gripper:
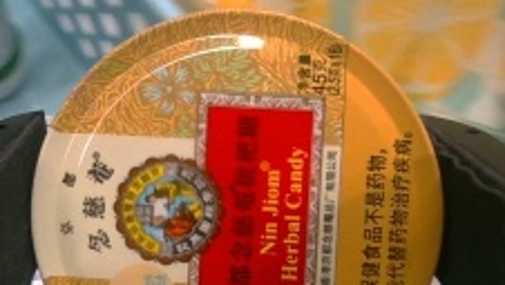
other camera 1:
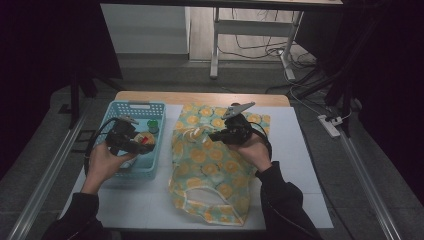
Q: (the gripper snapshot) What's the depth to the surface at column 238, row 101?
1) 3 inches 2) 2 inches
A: 1
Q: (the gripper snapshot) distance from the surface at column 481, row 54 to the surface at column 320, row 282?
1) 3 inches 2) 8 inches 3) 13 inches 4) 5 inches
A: 4
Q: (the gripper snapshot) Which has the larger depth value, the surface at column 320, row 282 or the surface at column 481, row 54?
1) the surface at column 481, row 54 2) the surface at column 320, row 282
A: 1
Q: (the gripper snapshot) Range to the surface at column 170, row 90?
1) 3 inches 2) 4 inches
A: 1
